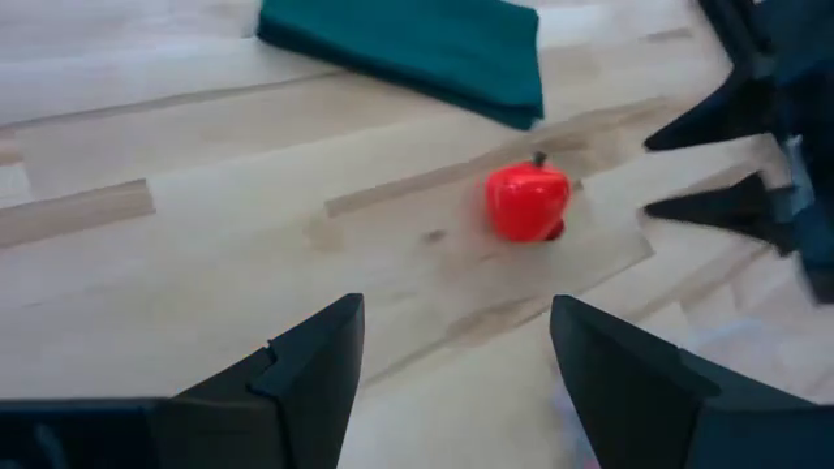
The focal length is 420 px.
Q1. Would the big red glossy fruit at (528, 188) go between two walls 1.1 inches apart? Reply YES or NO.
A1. NO

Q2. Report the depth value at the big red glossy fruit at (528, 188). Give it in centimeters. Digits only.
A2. 29

